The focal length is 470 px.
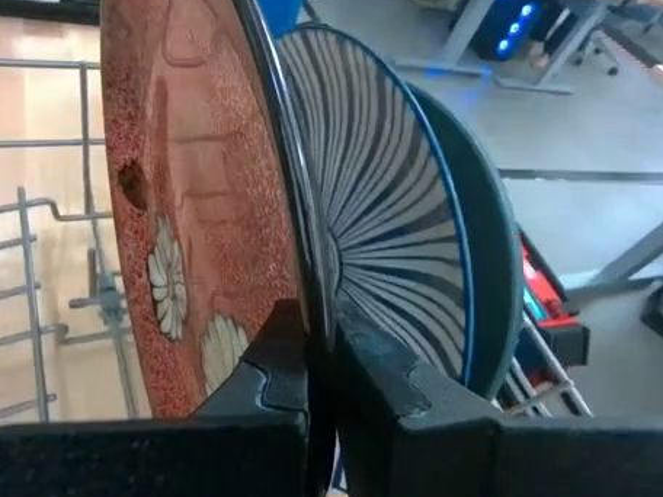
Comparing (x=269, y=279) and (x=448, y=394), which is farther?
(x=269, y=279)

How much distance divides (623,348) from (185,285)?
6.564 feet

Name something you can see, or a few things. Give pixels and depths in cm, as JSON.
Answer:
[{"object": "red plate", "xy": [189, 201], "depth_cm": 15.3}]

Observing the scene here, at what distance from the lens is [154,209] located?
0.596 feet

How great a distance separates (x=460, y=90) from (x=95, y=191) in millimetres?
2758

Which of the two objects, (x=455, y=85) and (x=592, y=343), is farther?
(x=455, y=85)

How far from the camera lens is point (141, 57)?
158mm

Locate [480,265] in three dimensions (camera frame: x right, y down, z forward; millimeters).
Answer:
(55, 6, 181)

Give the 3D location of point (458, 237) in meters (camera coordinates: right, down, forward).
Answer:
(0.039, -0.003, 0.151)

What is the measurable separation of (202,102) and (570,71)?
417.3 centimetres

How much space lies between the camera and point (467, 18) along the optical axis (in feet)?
8.743

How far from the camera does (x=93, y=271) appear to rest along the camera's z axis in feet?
1.053

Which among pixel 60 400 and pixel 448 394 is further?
pixel 60 400

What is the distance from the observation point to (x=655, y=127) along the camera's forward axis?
3.454 meters

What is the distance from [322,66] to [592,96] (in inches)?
152.35

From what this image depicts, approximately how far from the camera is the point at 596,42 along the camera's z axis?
3.992 m

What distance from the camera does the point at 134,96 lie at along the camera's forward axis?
0.562ft

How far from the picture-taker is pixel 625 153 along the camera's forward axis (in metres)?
2.990
